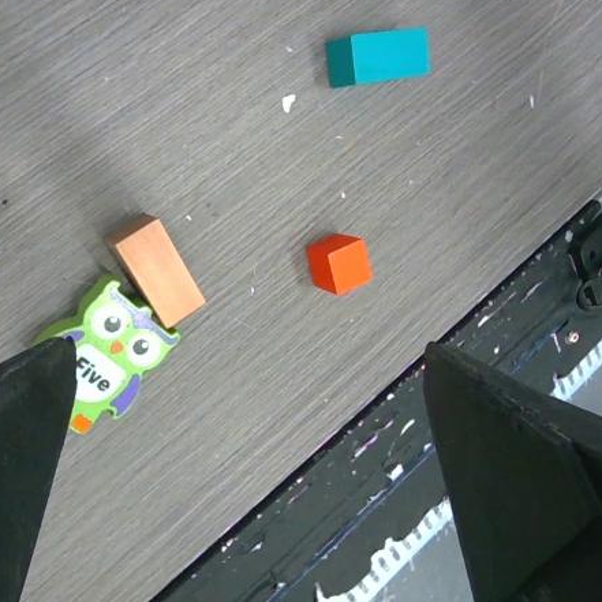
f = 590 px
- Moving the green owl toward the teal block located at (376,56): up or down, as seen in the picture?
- Up.
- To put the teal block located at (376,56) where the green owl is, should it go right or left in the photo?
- Left.
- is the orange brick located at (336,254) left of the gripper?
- Nope.
